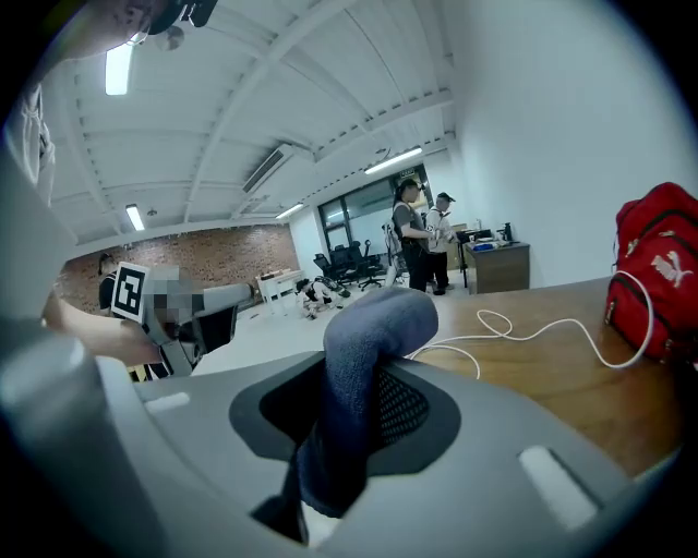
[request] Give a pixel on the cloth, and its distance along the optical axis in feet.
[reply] (364, 339), 0.3 ft
